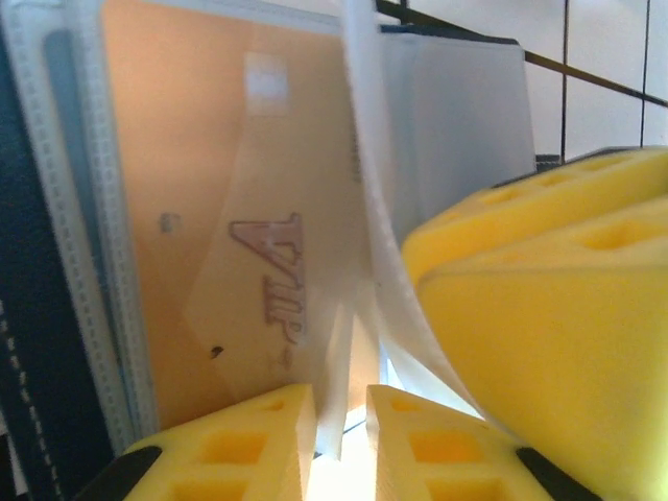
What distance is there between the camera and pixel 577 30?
0.591 ft

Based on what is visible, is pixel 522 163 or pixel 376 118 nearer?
pixel 376 118

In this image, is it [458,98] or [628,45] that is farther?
[628,45]

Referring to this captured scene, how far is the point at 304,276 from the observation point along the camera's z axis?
9.2 centimetres

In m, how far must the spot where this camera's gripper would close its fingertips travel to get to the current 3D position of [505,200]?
0.061

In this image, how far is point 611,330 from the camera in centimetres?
4.8

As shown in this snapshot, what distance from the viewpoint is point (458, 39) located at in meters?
0.131

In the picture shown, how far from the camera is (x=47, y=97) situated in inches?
2.51

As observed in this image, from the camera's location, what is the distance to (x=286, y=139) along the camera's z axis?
0.283 feet

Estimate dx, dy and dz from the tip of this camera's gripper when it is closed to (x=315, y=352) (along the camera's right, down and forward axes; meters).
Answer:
(-0.005, -0.011, 0.002)

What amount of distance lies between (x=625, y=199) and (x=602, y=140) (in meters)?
0.146

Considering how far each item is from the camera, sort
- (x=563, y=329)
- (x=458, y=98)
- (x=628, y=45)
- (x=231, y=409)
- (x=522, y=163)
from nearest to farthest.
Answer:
1. (x=563, y=329)
2. (x=231, y=409)
3. (x=458, y=98)
4. (x=522, y=163)
5. (x=628, y=45)

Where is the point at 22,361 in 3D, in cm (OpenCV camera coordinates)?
(-5.0, 1.8, 6.6)

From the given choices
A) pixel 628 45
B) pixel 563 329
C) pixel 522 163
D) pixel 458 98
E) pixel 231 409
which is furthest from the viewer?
pixel 628 45

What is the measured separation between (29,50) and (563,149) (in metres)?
0.189

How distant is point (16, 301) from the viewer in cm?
6.4

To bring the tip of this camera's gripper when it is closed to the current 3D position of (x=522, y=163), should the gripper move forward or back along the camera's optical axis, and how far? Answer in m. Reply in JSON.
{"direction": "forward", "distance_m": 0.050}

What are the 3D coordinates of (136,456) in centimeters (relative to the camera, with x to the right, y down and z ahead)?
(-2.9, 3.1, 6.2)

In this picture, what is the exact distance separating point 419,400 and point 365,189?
0.156 ft

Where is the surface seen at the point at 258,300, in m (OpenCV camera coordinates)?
(-0.015, 0.010, 0.085)

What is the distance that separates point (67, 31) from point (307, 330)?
70mm

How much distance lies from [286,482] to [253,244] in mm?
43

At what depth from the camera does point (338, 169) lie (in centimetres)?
9.5

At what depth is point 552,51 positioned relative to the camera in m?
0.168

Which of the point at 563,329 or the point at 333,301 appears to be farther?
the point at 333,301

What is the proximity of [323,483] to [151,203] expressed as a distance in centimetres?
8.4

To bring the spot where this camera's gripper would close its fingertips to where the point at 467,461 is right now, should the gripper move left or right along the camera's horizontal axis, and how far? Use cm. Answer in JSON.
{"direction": "right", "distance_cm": 2.1}
